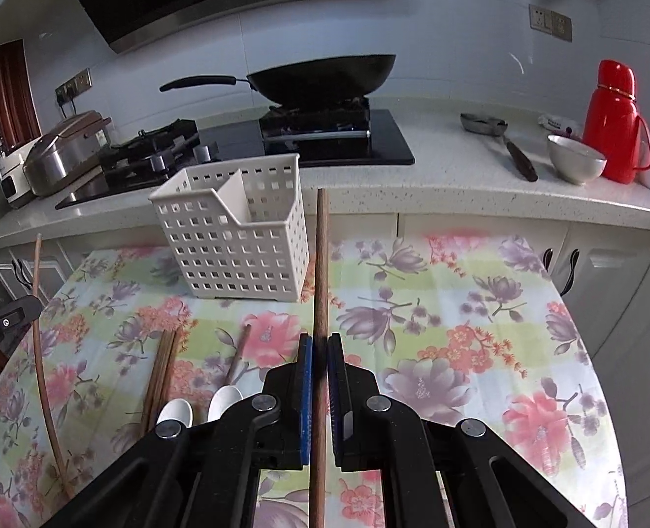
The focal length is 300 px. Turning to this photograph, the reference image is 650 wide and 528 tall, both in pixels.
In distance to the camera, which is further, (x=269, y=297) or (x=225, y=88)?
(x=225, y=88)

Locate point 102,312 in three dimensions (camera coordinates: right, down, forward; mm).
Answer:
(-327, 70, 354)

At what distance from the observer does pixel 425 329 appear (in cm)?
29.8

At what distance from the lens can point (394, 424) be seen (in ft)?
0.211

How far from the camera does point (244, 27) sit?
686 mm

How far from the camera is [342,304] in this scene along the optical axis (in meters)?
0.338

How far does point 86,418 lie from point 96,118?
102.3cm

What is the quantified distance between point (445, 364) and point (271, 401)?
23.4cm

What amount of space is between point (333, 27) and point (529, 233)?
0.751 m

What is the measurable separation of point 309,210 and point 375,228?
91 millimetres

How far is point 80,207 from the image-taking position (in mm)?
472

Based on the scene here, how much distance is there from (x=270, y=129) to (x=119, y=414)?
526 mm

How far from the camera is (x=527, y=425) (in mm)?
194

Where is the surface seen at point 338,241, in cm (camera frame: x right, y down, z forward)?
(1.8, -3.2, 42.1)

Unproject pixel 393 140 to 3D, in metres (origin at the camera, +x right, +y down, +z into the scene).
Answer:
(0.119, -0.216, 0.489)

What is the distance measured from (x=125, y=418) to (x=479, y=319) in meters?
0.387

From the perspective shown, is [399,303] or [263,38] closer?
[399,303]

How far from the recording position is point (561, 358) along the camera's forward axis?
23.8 centimetres

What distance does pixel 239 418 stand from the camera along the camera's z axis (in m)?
0.066

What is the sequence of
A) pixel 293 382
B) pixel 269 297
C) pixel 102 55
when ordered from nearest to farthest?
pixel 293 382 < pixel 269 297 < pixel 102 55

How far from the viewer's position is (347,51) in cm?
72.3

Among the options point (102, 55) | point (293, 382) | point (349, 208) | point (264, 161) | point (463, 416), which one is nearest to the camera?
point (293, 382)

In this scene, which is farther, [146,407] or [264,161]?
[264,161]
